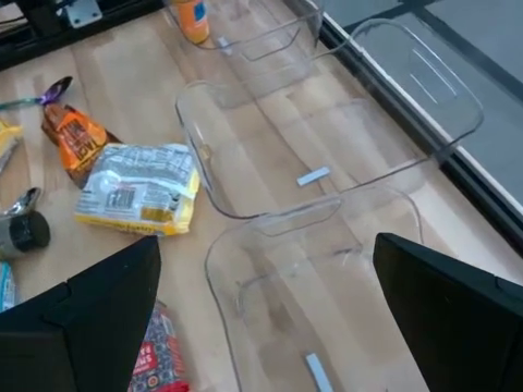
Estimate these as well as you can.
Q1. Tell me the sideways distance I'd have to cover to line up with the black cap at (29, 229).
A1. 24.0 centimetres left.

Q2. If the gripper were to line up with the packet at (138, 192), would it shift left or right?
A2. Left.

Q3. How far away along the pointing direction is the packet at (138, 192) from the gripper fingertips?
A3. Approx. 26.1 centimetres.

